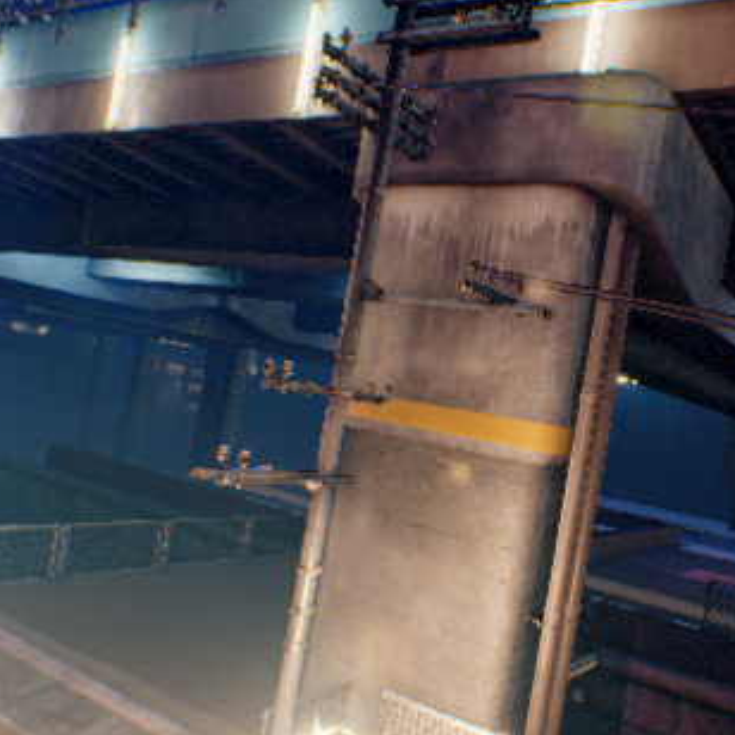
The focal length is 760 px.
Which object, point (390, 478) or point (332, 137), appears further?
point (332, 137)

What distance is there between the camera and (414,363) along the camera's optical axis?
987 cm

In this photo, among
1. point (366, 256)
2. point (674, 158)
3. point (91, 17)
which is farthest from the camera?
point (91, 17)

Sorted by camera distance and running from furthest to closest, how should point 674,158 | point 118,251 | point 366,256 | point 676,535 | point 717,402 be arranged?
point 676,535
point 118,251
point 717,402
point 674,158
point 366,256

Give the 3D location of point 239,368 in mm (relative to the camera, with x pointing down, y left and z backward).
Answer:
(170, 8951, -59066)

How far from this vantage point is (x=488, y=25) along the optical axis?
7.58 m

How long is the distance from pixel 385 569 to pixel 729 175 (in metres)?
7.45

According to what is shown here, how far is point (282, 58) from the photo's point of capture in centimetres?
1338

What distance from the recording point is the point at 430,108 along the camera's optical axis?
10159 mm

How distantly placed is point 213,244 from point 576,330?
12.4m

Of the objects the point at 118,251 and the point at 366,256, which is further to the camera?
the point at 118,251

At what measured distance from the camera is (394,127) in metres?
8.42

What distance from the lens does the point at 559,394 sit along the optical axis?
342 inches

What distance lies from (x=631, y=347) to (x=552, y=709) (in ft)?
20.3

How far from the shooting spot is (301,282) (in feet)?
82.2

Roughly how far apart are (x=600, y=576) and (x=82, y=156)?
1977 cm

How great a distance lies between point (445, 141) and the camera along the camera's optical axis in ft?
32.6

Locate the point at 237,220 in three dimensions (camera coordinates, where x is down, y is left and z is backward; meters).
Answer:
(-3.44, 2.89, -18.93)

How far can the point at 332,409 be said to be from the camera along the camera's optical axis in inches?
327

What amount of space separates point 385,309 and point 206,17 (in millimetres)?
7763

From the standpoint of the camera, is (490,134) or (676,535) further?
(676,535)

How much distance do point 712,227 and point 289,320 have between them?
103ft

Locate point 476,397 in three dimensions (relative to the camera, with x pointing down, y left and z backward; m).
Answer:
(0.37, -1.37, -9.21)
